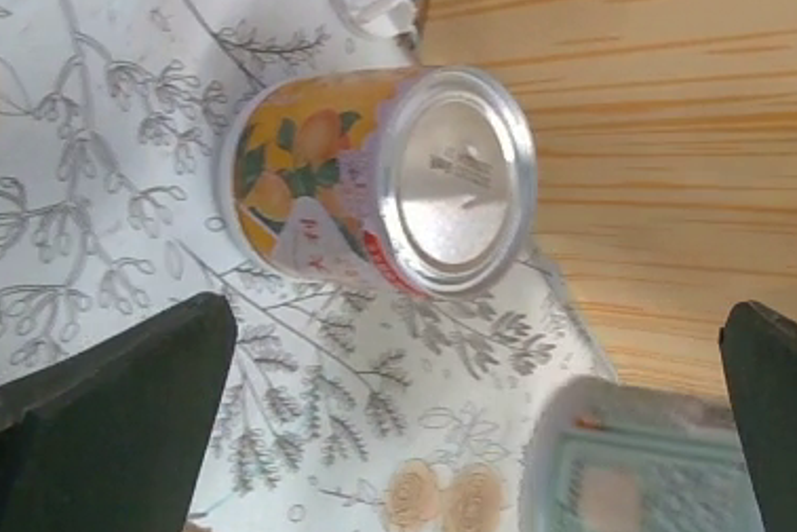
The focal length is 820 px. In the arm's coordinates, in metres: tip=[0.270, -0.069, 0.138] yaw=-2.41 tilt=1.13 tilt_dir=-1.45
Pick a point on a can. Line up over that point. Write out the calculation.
Can: pixel (367, 178)
Where the gripper would land: (124, 265)
Gap right in the image: about 0.028 m
Gap up in the image: about 0.024 m
Image right, in the arm's axes = (cos(yaw), sin(yaw)) = (cos(-2.41), sin(-2.41)) = (-0.744, -0.668)
Image up, in the arm's axes = (-sin(yaw), cos(yaw)) = (0.668, -0.744)
Move = gap right * image right + gap up * image up = 0.028 * (-0.744, -0.668) + 0.024 * (0.668, -0.744) = (-0.005, -0.037) m
Target = tip + move = (0.270, -0.069) + (-0.005, -0.037) = (0.265, -0.106) m
Length of the move = sqrt((-0.005)^2 + (-0.037)^2) = 0.037 m
Lined up already (within 0.02 m)? 0.037 >= 0.02, so no
